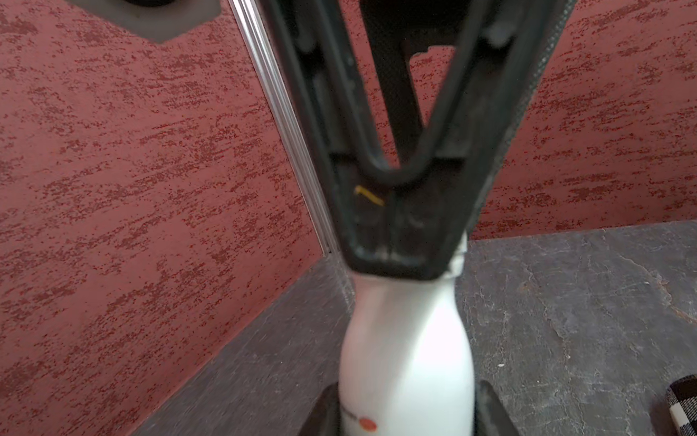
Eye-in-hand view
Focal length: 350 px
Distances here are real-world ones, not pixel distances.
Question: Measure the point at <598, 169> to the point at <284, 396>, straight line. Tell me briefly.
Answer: My estimate is 547 mm.

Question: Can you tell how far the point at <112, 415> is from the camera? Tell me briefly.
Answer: The depth is 513 mm.

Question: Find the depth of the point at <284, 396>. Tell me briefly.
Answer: 446 mm from the camera.

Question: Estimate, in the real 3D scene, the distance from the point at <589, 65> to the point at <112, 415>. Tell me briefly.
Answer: I'd say 783 mm.

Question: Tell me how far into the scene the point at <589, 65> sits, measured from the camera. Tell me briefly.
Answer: 469 mm or so.

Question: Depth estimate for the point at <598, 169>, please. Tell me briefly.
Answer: 515 mm, roughly.

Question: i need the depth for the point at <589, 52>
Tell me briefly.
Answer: The point at <589, 52> sits about 462 mm away.

